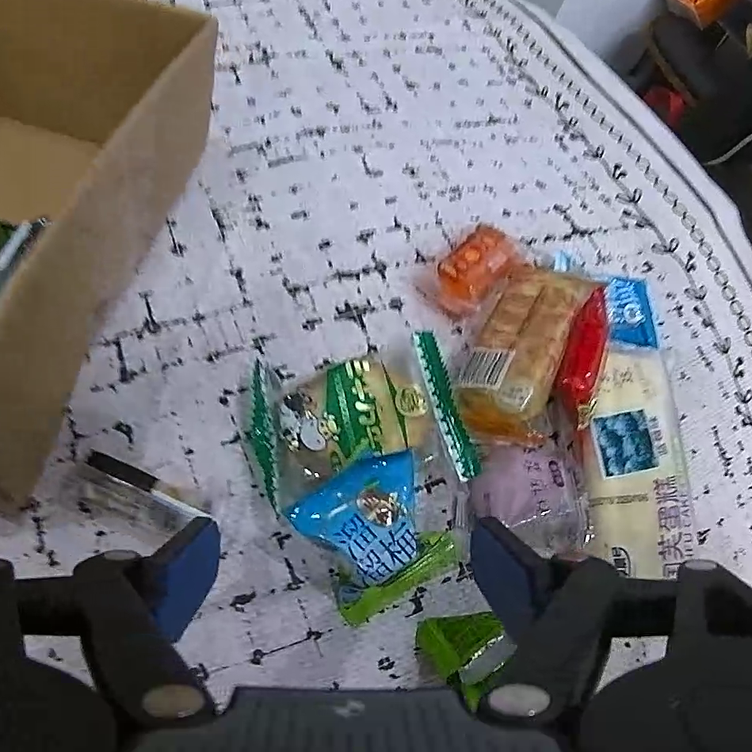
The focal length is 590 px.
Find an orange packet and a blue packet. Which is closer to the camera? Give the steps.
Orange packet: at (472, 264), depth ≈ 25.2 cm
Blue packet: at (369, 525), depth ≈ 19.0 cm
Depths: 19.0 < 25.2
Closer: blue packet
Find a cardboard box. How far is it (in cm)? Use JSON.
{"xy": [131, 121], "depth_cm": 16.6}
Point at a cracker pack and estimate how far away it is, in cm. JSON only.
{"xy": [520, 343], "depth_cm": 22.9}
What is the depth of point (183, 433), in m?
0.222
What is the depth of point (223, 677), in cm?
18.4
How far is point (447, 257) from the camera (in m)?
0.252
